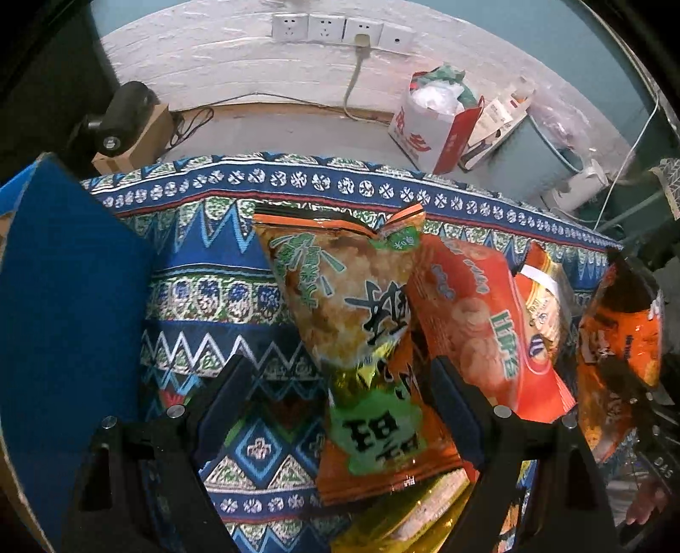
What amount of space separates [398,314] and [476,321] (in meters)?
0.06

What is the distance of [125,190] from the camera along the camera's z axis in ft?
0.48

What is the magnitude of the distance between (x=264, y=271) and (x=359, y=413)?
0.309 ft

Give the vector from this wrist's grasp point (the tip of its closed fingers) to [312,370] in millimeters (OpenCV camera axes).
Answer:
(-15, 13, 14)

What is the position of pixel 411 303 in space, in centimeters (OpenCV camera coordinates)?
(4.4, 1.0, 15.2)

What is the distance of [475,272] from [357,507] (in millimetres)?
166

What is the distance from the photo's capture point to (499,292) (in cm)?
11.8

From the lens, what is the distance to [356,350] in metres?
0.09

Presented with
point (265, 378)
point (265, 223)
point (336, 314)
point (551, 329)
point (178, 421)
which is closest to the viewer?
point (178, 421)

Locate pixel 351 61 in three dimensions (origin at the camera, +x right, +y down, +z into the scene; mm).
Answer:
(33, -576, 484)

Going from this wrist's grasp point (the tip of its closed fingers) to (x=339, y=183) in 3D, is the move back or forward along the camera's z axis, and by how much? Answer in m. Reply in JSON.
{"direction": "forward", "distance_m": 0.032}

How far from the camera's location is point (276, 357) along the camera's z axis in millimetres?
139

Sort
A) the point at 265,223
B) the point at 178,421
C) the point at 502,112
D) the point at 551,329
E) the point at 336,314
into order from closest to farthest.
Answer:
the point at 178,421
the point at 336,314
the point at 265,223
the point at 551,329
the point at 502,112

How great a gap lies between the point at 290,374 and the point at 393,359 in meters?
0.07

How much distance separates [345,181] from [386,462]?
16.4cm

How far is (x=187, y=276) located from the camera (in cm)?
13.4

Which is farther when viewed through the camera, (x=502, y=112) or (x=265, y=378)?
(x=502, y=112)

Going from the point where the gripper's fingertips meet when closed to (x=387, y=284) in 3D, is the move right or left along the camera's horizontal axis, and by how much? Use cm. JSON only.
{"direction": "right", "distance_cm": 1.8}

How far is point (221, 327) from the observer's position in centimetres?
13.2

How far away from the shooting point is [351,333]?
0.291 feet

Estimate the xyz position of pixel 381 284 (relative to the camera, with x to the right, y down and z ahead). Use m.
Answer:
(0.016, -0.001, 0.093)

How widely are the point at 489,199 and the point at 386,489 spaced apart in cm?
21.8

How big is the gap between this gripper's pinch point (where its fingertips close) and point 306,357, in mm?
23

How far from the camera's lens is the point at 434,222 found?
0.572ft

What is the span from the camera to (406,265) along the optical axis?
9.9cm

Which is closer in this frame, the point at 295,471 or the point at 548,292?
the point at 295,471

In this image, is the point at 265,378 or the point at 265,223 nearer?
the point at 265,223
